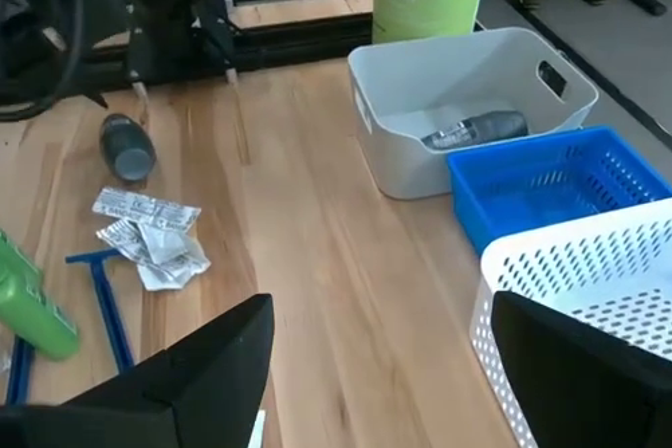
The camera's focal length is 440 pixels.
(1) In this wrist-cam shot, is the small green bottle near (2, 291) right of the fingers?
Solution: No.
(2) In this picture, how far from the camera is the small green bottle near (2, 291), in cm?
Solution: About 24.5cm.
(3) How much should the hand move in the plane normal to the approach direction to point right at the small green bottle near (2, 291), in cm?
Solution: Left 20.9cm, down 6.2cm.
